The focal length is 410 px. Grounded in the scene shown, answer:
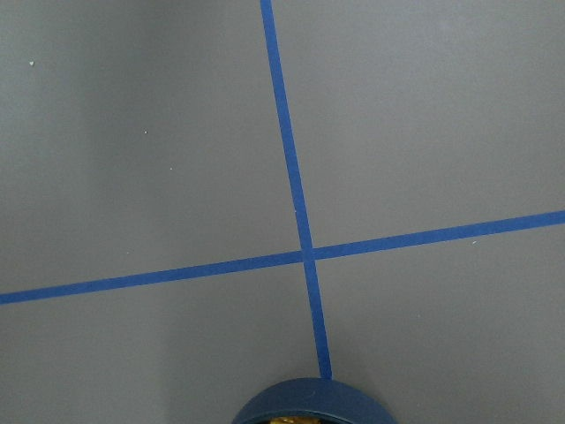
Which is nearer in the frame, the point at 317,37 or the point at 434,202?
the point at 434,202

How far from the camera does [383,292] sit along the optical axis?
13.18 inches

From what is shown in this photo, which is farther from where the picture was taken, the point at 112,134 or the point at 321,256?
the point at 112,134

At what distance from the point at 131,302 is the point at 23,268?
0.118 metres

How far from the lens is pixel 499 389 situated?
0.316 meters

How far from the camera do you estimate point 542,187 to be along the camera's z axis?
0.320 metres

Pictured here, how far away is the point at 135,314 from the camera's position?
1.211 feet

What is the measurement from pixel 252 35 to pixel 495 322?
0.318 m

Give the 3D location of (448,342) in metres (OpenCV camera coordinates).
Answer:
(0.132, 0.105, 0.324)

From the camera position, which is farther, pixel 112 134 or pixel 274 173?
pixel 112 134

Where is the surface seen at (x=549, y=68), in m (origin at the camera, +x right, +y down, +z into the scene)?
(0.214, -0.114, 0.325)

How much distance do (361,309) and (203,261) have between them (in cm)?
14.3

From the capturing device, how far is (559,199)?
31.8cm

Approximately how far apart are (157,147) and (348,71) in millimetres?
185

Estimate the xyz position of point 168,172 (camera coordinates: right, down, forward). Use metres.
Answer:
(-0.105, -0.035, 0.373)

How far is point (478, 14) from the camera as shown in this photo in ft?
1.107

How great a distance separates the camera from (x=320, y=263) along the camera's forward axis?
0.345 m

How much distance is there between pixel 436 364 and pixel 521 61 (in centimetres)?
25.4

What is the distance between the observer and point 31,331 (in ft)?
1.265

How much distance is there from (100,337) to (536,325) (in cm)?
37.0

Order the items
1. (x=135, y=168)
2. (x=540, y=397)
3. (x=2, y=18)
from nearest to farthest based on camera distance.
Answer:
(x=540, y=397) < (x=135, y=168) < (x=2, y=18)

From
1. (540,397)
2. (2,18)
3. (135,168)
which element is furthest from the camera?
(2,18)

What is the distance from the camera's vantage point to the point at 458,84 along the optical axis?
1.103 ft
